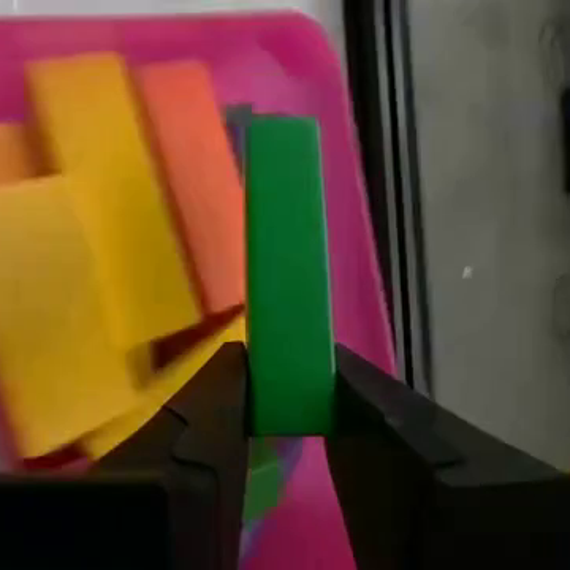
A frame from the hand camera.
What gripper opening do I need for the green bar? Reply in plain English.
The green bar: about 1.4 centimeters.
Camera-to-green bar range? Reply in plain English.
9.2 centimeters.
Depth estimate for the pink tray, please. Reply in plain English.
13.3 centimeters or so.
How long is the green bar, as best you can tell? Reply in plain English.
5.8 centimeters.
